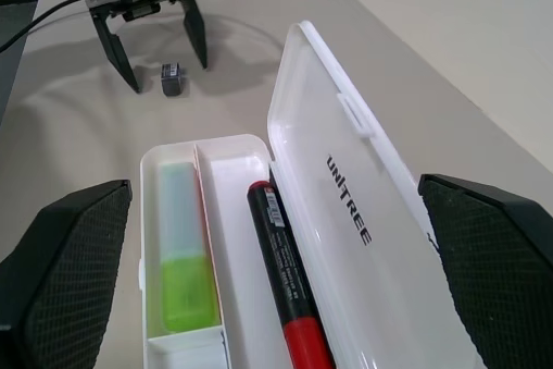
1. If someone behind the camera can't find the pale green marker @ (188, 288), should I say check to the left or right of the red-capped black marker @ (304, 336)?
left
2. After a left-right flip of the image, is the pale green marker @ (188, 288) to the right or left of the red-capped black marker @ (304, 336)?
right
